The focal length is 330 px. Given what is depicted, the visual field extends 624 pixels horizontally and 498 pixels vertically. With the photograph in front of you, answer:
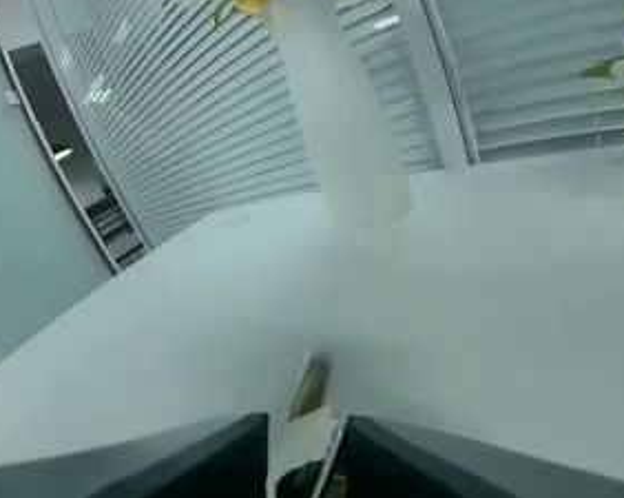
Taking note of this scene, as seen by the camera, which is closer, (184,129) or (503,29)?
(503,29)

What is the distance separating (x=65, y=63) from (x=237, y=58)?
32.22 inches

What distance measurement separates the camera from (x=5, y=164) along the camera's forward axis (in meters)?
1.411

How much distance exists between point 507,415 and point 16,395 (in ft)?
1.606

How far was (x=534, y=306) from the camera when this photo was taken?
0.533 ft

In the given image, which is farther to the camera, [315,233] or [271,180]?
[271,180]

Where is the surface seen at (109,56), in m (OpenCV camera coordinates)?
(-0.527, -0.507, 0.725)

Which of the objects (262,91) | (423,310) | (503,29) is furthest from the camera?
(262,91)

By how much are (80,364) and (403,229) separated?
0.374 meters

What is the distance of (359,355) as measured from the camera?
0.187 meters

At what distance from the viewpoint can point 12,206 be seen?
144.2 centimetres

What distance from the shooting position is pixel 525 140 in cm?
35.2

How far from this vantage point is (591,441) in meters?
0.092

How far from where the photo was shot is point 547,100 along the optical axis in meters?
0.315

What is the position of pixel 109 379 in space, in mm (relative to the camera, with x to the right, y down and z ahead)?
(-186, 120, 266)

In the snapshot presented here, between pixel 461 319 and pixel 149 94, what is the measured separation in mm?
826

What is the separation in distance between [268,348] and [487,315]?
0.143 metres

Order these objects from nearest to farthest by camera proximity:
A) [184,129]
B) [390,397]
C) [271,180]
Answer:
[390,397], [271,180], [184,129]

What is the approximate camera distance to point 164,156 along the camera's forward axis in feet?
2.573

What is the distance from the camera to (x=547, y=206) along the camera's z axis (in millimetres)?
240

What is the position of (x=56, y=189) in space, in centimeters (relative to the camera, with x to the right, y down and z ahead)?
(-146.1, -34.8, 161.9)

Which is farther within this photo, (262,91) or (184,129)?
(184,129)

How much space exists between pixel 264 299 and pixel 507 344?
0.198 metres
